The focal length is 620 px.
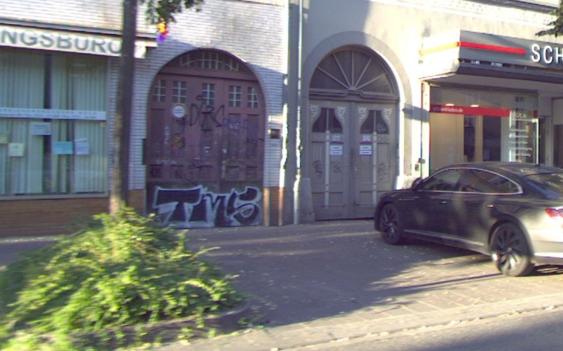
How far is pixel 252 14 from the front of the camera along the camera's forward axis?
12646mm

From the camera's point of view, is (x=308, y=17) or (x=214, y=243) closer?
(x=214, y=243)

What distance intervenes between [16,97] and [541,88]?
12.4 meters

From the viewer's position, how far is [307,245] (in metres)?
10.0

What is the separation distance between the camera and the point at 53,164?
11.7 meters

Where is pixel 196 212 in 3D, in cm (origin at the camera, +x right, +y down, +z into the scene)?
(-164, 70, 1272)

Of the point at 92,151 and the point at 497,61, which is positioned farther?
the point at 497,61

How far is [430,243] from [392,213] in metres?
0.85

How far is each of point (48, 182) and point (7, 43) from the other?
2.38m

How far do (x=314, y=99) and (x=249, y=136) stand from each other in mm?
1705

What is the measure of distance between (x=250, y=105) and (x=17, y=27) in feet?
14.5

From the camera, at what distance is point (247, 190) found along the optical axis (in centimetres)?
1307

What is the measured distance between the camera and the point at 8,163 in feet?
36.9

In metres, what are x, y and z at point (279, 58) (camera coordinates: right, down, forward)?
(-0.01, -2.34, 12.90)

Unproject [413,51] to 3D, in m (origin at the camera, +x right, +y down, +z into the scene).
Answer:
(3.13, -2.82, 14.28)

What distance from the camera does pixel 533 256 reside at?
7.50 metres

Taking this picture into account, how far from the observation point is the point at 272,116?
12.9 m

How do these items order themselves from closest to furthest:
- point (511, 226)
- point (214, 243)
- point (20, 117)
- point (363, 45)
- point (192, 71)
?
point (511, 226)
point (214, 243)
point (20, 117)
point (192, 71)
point (363, 45)

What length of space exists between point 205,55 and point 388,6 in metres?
4.46

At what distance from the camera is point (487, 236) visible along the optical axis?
8255 mm

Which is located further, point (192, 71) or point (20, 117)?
point (192, 71)

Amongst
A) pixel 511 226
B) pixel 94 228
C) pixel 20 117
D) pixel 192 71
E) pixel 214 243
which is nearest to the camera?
pixel 94 228

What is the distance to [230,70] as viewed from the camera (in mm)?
12814
